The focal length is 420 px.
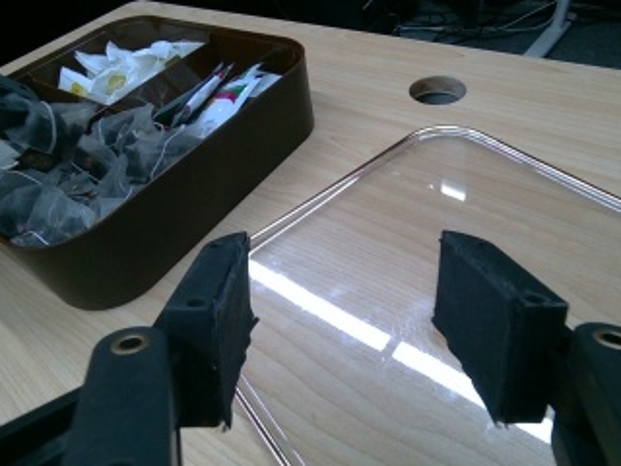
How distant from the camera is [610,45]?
1.597 metres

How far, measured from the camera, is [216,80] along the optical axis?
34.3 centimetres

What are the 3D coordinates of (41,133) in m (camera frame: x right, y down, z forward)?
(-0.164, -0.061, 0.254)

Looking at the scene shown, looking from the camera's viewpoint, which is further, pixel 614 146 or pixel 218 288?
pixel 614 146

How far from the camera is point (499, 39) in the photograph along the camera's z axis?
1.763m

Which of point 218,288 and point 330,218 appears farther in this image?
point 330,218

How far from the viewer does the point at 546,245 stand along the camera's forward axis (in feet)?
0.826

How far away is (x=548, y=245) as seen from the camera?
252mm

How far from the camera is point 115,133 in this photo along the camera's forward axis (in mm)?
302

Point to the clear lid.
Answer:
[497, 195]

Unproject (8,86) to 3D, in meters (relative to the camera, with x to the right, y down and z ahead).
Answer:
(-0.177, -0.086, 0.244)

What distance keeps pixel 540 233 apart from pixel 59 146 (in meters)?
0.310

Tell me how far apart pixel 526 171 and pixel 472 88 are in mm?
117

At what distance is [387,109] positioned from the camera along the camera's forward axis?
0.369 m

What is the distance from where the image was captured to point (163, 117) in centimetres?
31.7

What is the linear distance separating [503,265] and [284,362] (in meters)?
0.163

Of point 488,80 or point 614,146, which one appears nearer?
point 614,146

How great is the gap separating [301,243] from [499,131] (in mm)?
184
